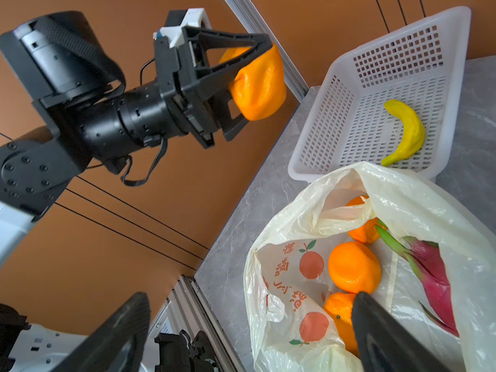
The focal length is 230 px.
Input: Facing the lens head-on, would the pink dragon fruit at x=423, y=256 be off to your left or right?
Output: Left.
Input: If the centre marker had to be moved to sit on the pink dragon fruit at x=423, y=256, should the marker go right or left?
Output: Right.
